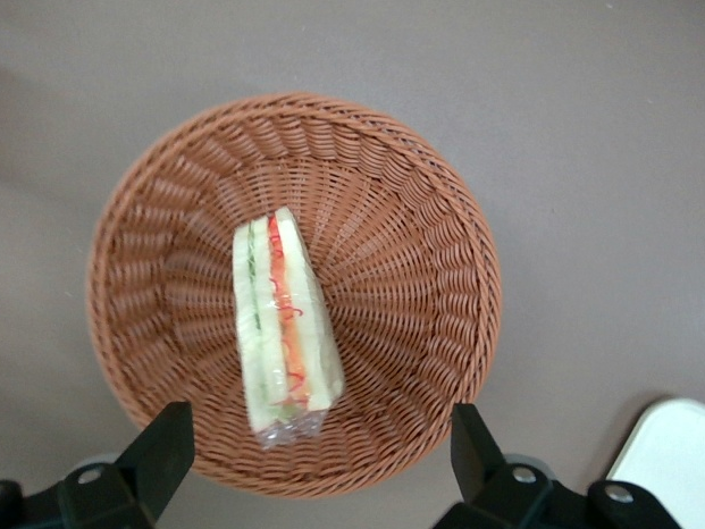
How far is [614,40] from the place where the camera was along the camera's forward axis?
0.34 metres

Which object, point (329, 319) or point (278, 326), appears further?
point (329, 319)

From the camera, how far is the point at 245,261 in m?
0.30

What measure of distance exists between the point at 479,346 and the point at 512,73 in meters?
0.21

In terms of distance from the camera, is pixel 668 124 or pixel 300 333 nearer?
pixel 300 333

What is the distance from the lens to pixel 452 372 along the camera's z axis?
1.070 feet

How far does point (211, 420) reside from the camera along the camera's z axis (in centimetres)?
35.2

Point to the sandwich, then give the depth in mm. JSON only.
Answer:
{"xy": [282, 326], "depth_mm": 269}

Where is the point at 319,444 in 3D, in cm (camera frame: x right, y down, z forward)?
(-2.7, 14.6, 35.4)

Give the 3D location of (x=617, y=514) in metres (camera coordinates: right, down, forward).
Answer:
(0.054, 0.051, 0.088)

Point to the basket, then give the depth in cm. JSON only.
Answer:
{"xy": [424, 219], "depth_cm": 33.3}

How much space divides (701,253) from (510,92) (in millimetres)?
210

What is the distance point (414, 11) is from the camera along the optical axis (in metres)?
0.33

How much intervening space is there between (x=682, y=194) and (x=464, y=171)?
7.13 inches

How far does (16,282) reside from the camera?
0.36m

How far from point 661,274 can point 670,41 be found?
183 mm

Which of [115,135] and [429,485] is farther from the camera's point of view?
[429,485]

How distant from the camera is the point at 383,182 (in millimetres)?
339

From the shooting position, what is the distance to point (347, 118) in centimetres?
29.3
